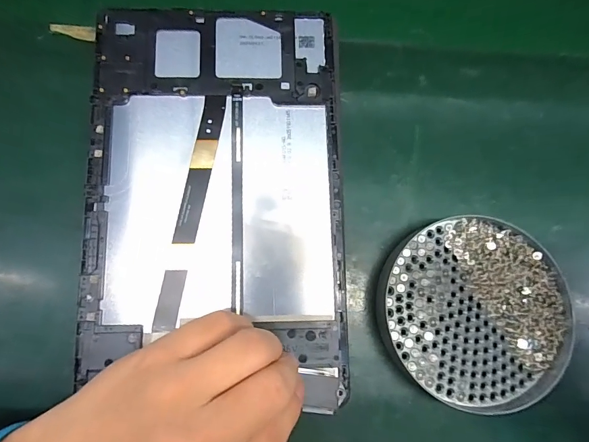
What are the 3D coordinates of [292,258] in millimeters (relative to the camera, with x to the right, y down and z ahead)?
(-2, 22, 222)

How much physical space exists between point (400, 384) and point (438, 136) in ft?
0.555

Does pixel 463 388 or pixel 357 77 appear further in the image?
pixel 357 77

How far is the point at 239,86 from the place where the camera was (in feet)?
0.764

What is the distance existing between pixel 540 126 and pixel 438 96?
7.7cm

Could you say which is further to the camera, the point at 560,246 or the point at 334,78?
the point at 560,246

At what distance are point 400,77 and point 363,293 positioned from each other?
15.5 centimetres

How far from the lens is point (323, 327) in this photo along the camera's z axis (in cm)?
21.6

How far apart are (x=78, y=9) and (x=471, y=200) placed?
0.311m

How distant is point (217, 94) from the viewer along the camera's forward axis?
232 mm

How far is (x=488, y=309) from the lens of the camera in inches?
9.67

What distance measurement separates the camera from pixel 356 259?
255mm

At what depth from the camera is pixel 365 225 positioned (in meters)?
0.259

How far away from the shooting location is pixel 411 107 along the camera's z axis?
27.4cm

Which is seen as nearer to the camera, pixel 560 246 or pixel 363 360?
pixel 363 360

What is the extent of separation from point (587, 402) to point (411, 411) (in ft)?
0.373

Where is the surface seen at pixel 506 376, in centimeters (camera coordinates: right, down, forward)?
(12.7, 9.4, 23.9)

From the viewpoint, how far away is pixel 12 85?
25.3cm

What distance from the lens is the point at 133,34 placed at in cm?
23.1

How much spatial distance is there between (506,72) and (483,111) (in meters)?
0.037

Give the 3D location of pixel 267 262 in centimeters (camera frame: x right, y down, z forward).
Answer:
(-1.6, 2.4, 22.0)
